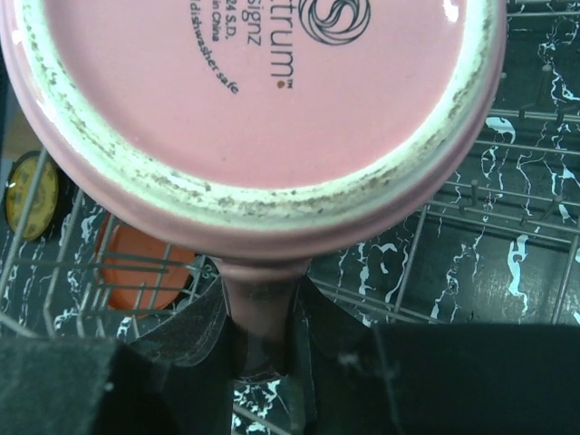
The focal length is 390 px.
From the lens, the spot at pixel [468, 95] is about 0.075 m away.
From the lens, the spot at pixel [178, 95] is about 0.069 m away.
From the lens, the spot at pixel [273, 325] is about 0.103 m away.
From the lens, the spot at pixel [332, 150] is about 0.071 m away.
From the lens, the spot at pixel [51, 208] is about 0.606 m away.
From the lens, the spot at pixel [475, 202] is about 0.361 m away.
